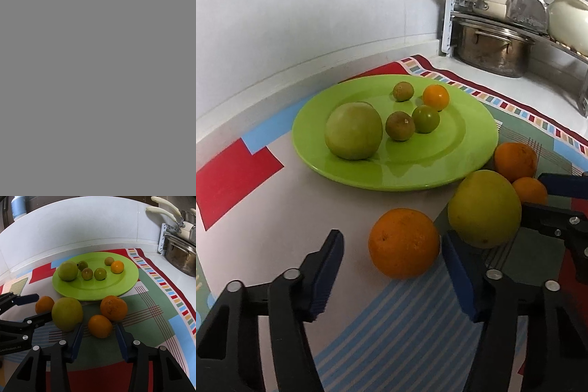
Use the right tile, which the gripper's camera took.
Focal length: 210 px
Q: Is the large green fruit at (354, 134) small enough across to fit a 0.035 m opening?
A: no
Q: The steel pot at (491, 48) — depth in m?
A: 0.355 m
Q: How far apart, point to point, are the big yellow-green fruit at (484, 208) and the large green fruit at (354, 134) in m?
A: 0.106 m
